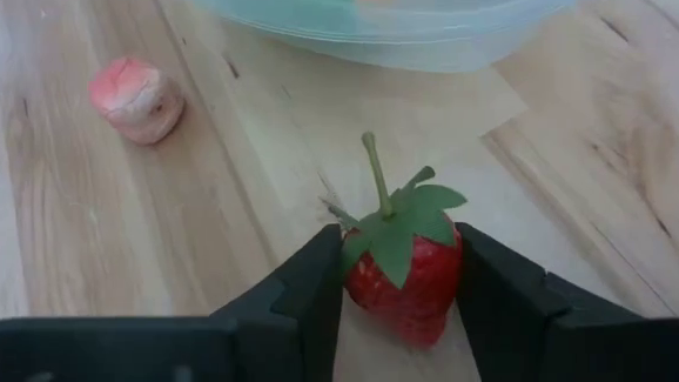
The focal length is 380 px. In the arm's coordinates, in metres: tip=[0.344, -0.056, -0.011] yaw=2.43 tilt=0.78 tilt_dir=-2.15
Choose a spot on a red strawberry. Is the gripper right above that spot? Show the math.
Red strawberry: pixel (407, 288)
Spot straight below the gripper: (397, 237)
Offset right in the picture ≈ 0.002 m
Offset up in the picture ≈ -0.016 m
Picture right, in the arm's axes = (cos(yaw), sin(yaw)) = (cos(2.43), sin(2.43)) = (-0.757, 0.653)
Picture up, in the arm's axes = (-sin(yaw), cos(yaw)) = (-0.653, -0.757)
Move = offset right * picture right + offset up * picture up = 0.002 * (-0.757, 0.653) + (-0.016) * (-0.653, -0.757) = (0.009, 0.013) m
Goal = tip + move = (0.344, -0.056) + (0.009, 0.013) = (0.353, -0.043) m
Distance to move = sqrt(0.009^2 + 0.013^2) = 0.016 m
Lined up (within 0.02 m)? 0.016 < 0.02, so yes
